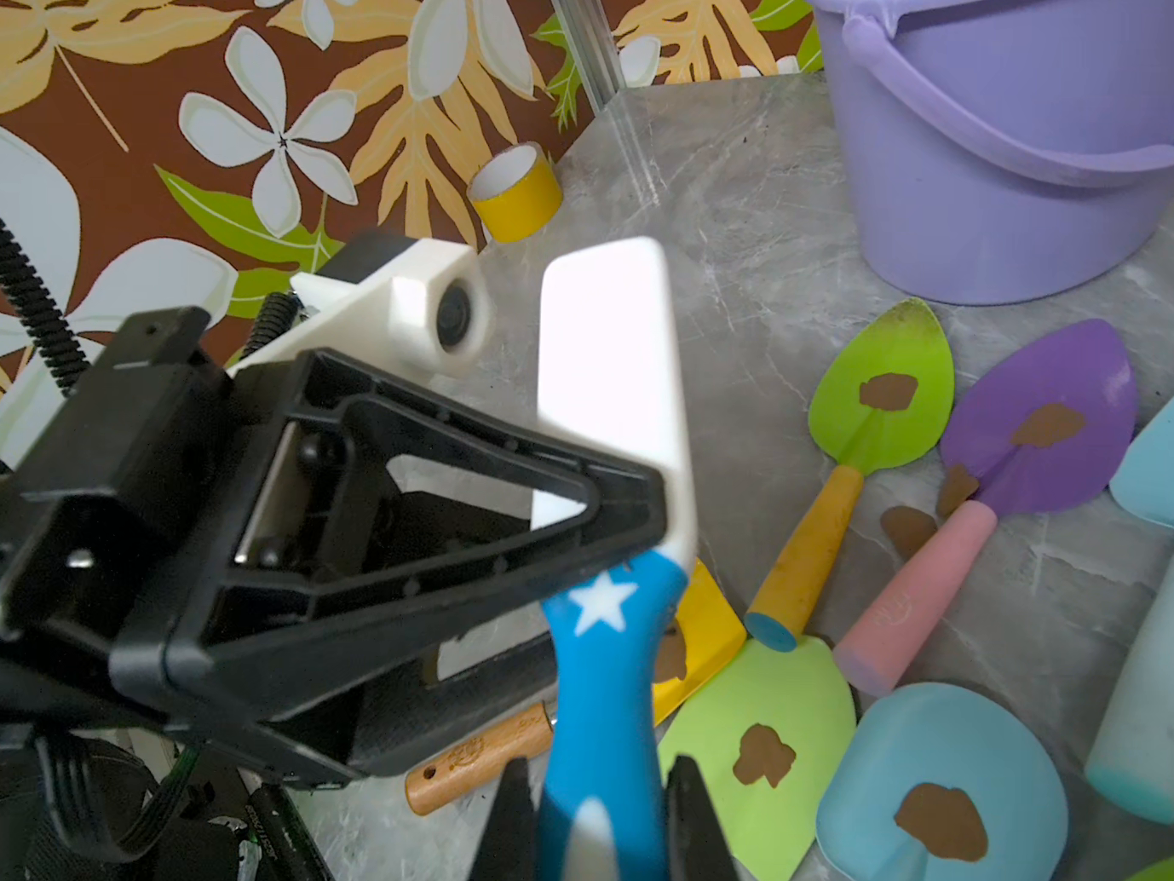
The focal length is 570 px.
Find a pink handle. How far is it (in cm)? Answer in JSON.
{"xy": [888, 635], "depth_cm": 23.9}
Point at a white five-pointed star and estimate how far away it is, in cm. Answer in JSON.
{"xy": [598, 600], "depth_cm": 10.3}
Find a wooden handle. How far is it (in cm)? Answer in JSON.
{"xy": [473, 762], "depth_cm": 29.5}
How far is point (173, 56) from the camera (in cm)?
43.8
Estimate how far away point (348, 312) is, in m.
0.152
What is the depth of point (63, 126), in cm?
40.8
